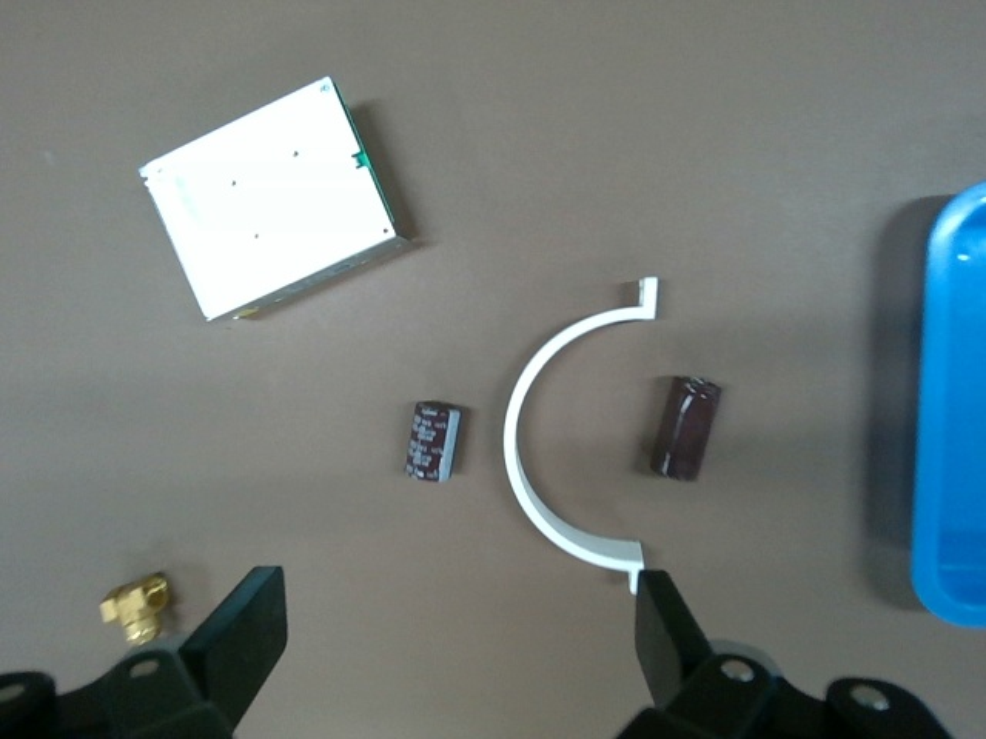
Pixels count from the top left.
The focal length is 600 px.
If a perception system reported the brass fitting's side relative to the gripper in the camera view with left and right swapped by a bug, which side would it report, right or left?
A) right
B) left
A
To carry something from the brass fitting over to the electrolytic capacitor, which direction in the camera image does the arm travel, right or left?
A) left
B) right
B
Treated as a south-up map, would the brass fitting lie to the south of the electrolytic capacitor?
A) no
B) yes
A
